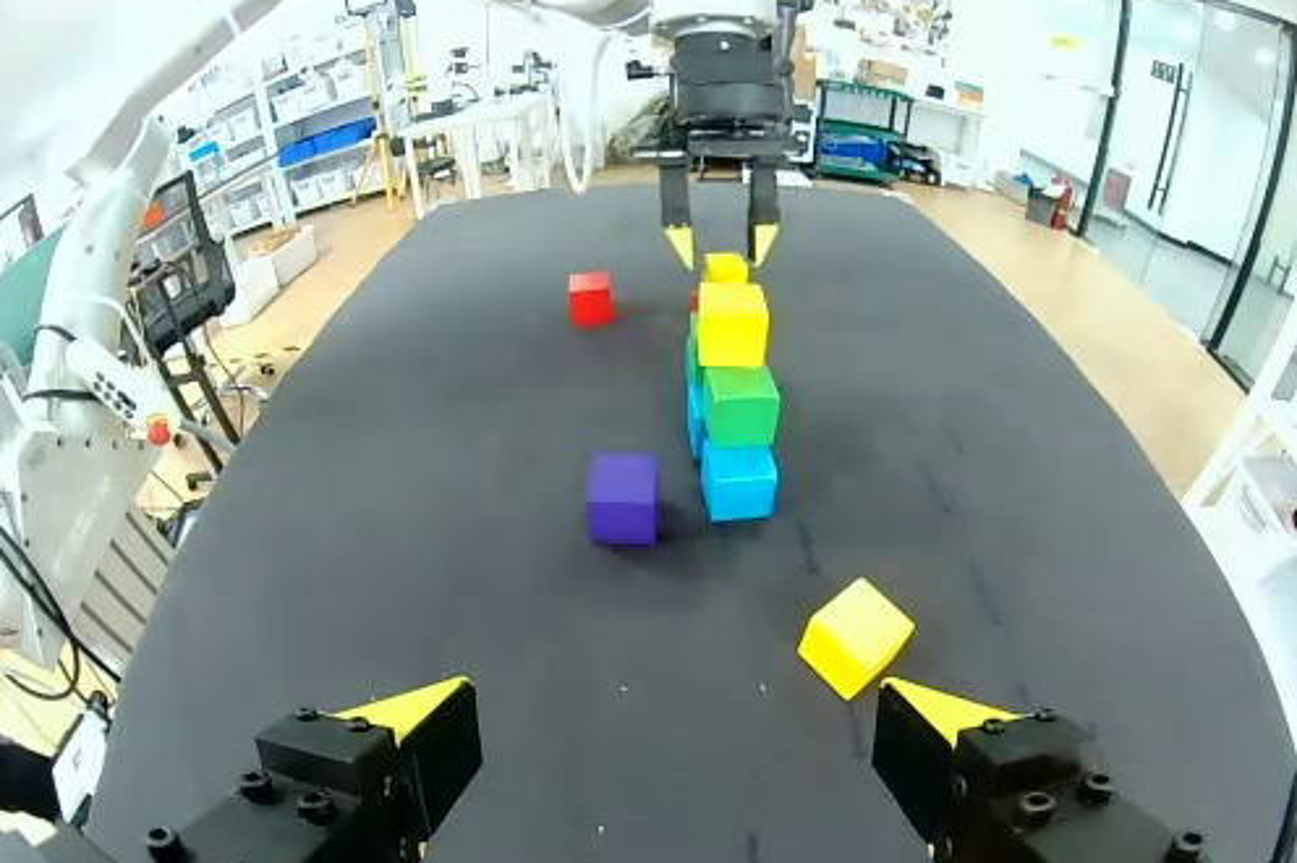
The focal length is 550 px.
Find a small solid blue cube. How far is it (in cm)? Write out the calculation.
Position in the image: (741, 474)
Opposite edges: (702, 482), (777, 482)
Apparent size = 777 - 702 = 75 px
Real size ≈ 3.5 cm
Distance from the camera = focal length · real size / apparent size = 550 · 3.5 / 75 = 25.7 cm
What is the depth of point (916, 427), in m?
0.33
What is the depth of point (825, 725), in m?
0.20
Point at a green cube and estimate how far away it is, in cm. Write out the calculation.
Position in the image: (741, 396)
Opposite edges: (742, 370), (742, 445)
Apparent size = 445 - 370 = 75 px
Real size ≈ 3.5 cm
Distance from the camera = focal length · real size / apparent size = 550 · 3.5 / 75 = 25.7 cm
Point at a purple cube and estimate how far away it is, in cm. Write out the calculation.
Position in the image: (623, 485)
Opposite edges: (623, 453), (623, 545)
Apparent size = 545 - 453 = 92 px
Real size ≈ 4.2 cm
Distance from the camera = focal length · real size / apparent size = 550 · 4.2 / 92 = 25.1 cm
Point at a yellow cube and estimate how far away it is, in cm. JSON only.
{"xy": [851, 642], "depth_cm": 19.0}
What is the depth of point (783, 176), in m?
2.22
